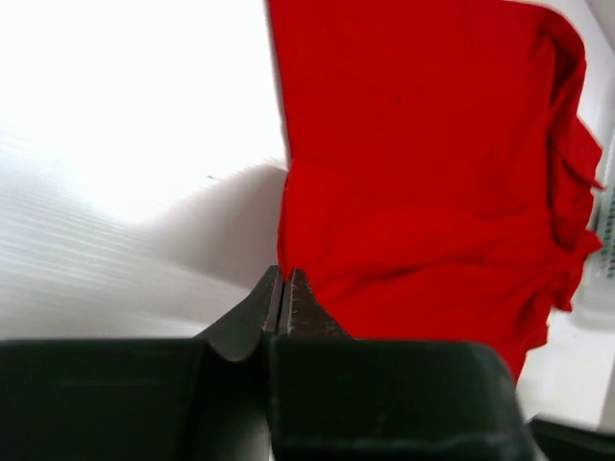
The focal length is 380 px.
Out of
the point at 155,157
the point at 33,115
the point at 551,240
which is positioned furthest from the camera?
the point at 551,240

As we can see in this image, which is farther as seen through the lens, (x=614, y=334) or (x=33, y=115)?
(x=614, y=334)

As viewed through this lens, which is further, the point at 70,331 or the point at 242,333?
the point at 70,331

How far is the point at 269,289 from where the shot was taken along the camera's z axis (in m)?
0.116

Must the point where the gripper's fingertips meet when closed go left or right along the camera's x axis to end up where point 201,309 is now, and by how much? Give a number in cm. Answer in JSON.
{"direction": "left", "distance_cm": 5.7}

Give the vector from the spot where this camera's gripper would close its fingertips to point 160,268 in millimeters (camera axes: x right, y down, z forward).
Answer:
(-76, 3, 71)

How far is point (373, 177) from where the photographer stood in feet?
0.978

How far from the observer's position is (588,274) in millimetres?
551

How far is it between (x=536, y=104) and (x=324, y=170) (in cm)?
30.6

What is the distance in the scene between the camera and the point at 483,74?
36.5 cm

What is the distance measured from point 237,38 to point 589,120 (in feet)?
1.686

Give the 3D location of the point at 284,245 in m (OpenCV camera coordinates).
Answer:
(-0.010, 0.008, 0.256)

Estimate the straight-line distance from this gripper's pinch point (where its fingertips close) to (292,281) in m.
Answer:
0.026

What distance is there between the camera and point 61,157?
0.188 meters

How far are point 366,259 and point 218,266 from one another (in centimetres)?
11.2

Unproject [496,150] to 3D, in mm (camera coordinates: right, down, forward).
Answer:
(200, -86, 382)

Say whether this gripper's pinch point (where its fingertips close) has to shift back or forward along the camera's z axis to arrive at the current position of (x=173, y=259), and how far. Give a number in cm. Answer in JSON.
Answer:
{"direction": "forward", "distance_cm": 7.5}

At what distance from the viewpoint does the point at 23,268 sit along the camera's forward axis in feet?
0.604

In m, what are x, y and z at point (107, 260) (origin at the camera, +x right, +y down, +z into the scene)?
(-0.105, 0.014, 0.204)

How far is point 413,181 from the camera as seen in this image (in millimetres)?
325

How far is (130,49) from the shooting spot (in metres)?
0.200

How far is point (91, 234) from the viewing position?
0.199 meters

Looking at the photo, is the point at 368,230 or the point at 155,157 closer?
the point at 155,157

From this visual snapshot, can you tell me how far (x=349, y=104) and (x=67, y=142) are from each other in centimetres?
18.7

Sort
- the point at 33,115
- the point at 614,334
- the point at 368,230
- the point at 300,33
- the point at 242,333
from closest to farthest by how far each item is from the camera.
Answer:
the point at 242,333 < the point at 33,115 < the point at 300,33 < the point at 368,230 < the point at 614,334

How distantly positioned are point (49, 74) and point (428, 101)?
277 millimetres

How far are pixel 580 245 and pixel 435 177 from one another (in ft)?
0.970
